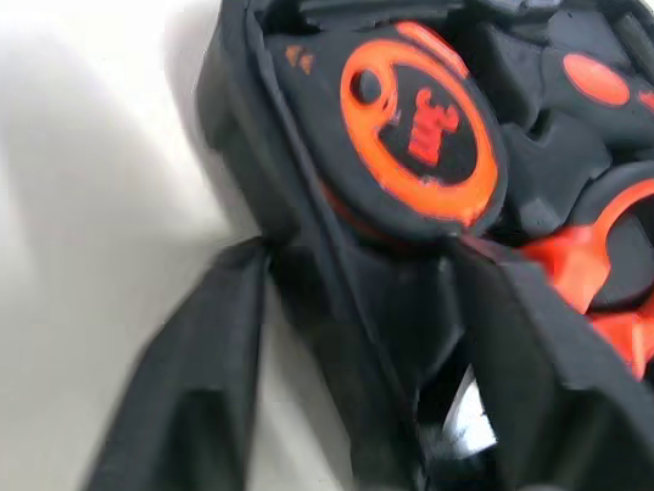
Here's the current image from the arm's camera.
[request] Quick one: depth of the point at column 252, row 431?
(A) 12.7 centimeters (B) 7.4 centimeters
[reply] B
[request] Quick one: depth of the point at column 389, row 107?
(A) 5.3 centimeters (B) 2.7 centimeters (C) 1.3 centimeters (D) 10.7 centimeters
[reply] D
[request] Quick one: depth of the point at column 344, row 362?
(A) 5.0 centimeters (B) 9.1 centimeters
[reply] B
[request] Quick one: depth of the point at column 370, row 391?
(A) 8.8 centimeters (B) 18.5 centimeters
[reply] A
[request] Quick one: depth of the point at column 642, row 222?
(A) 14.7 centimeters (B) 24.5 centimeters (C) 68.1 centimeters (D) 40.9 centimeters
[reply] A
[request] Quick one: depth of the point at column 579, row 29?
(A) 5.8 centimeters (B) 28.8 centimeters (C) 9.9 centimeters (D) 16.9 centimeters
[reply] D
